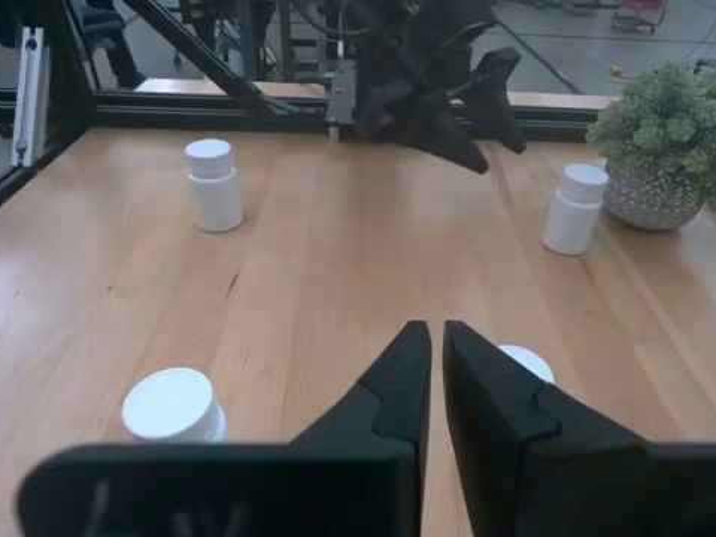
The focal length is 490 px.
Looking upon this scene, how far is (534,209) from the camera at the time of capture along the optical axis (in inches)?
18.51

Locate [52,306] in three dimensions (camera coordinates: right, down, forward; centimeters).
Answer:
(-21.3, 2.7, 35.3)

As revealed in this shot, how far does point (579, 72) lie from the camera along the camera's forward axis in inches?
142.32

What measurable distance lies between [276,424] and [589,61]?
4430 mm

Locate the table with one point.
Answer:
(436, 375)

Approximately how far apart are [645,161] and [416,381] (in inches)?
15.77

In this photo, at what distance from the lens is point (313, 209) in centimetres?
46.3

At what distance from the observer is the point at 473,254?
40.9 centimetres

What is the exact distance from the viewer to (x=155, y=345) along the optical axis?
32.4 centimetres

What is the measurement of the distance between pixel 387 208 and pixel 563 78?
3.622 meters

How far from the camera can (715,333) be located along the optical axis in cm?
33.5

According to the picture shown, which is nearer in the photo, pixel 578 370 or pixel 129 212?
pixel 578 370

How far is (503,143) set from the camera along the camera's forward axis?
452 millimetres

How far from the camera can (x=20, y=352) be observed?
319 millimetres

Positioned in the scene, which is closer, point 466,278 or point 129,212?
point 466,278

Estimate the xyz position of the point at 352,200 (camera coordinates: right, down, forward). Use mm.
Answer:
(-4, -67, 480)

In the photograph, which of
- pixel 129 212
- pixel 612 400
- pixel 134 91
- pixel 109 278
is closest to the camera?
pixel 612 400

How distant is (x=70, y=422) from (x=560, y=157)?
0.547 metres
